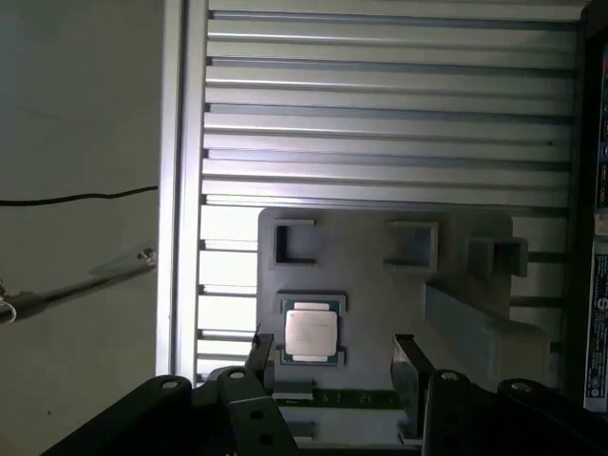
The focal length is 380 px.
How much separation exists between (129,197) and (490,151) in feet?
3.595

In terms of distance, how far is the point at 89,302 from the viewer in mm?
1176

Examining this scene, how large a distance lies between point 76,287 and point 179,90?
14.49 inches

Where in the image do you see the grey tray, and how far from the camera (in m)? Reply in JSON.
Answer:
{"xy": [380, 286], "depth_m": 0.320}

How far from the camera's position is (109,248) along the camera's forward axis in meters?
1.165

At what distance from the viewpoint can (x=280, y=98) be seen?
1.058 feet

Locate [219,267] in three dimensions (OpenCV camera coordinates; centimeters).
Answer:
(-7.4, 3.0, 32.9)

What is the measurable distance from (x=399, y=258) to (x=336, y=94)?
151 millimetres

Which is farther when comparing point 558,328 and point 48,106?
point 48,106

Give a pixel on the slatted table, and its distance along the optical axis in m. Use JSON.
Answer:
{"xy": [380, 114], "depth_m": 0.322}

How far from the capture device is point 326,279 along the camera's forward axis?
0.320 m

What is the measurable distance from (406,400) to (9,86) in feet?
4.933

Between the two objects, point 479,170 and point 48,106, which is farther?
point 48,106

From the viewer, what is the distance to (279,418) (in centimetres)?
8.7

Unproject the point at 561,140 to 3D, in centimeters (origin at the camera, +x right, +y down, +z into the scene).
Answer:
(22.1, -8.0, 32.0)

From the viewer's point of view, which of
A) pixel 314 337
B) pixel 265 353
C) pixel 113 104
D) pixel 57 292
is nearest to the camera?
pixel 265 353

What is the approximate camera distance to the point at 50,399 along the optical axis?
119.7cm

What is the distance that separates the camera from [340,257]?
0.320 meters

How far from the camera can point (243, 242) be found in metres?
0.328
